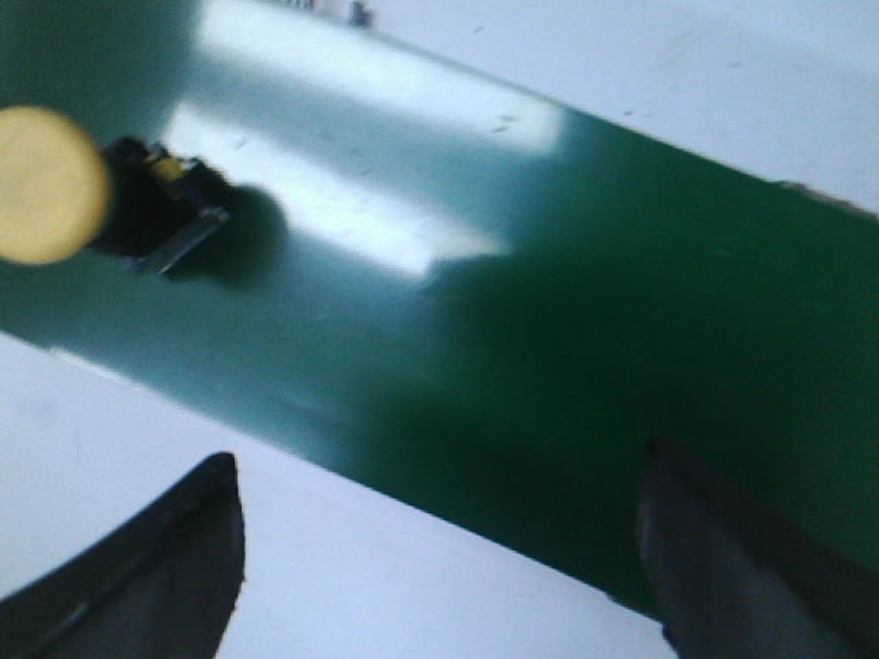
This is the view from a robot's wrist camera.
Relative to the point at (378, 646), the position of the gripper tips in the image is higher.
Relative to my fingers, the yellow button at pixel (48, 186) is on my left.
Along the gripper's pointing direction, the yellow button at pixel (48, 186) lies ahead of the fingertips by 62 mm.
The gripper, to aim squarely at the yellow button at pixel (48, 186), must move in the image up.
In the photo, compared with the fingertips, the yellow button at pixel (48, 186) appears higher.
